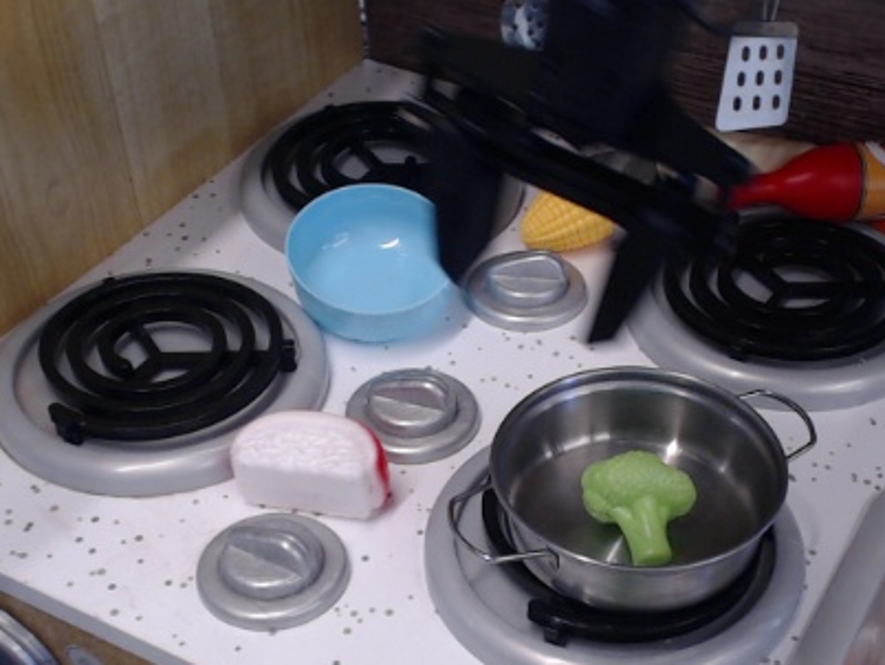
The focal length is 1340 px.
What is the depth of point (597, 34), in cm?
34.3
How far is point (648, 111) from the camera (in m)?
0.374
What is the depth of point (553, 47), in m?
0.351
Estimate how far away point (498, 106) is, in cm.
39.3
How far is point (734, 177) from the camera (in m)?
0.360
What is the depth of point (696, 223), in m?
0.374
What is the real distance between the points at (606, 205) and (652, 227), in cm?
2.0
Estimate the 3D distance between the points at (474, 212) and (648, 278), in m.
0.062
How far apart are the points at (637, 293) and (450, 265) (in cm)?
6.1
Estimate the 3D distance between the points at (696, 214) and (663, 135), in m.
0.024
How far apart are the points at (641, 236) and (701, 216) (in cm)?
1.9
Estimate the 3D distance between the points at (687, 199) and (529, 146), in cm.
4.9
